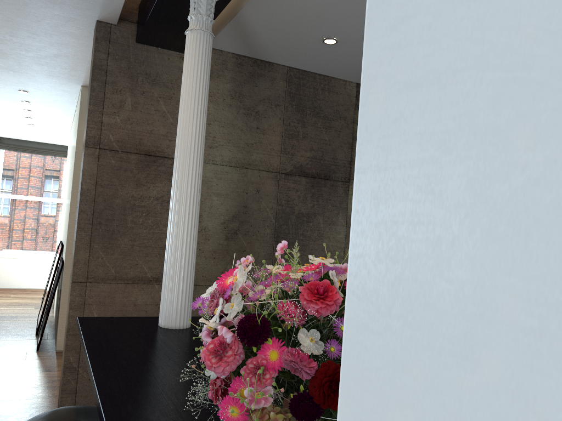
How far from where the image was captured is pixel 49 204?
10.2 metres

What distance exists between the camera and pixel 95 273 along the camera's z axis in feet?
12.0

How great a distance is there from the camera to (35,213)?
33.0 feet

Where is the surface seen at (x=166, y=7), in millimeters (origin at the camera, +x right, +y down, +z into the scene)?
(-737, -1310, 3135)

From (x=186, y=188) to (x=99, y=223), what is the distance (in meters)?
1.31

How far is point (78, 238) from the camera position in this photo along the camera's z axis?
3.60m

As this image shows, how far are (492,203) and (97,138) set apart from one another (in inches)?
148

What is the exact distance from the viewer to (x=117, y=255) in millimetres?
3719

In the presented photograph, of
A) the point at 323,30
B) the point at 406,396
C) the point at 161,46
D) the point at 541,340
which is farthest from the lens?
the point at 161,46

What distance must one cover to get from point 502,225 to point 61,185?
11.2 m

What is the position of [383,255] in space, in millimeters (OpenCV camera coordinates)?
(66, 29, 314)

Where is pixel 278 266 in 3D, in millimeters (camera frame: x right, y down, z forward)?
(-6, 142, 1227)

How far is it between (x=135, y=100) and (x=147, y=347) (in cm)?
222

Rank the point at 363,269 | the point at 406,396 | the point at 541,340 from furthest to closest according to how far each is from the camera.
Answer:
the point at 363,269 → the point at 406,396 → the point at 541,340

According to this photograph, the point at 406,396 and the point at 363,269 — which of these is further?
the point at 363,269

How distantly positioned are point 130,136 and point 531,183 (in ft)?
12.5

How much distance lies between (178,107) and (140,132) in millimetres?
374

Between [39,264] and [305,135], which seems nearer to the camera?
[305,135]

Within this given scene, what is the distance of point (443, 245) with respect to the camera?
27 centimetres

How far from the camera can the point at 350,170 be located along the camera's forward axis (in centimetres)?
463

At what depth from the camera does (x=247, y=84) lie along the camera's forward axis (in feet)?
13.7

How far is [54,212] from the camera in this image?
1023cm

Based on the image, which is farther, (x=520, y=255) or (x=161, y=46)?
(x=161, y=46)
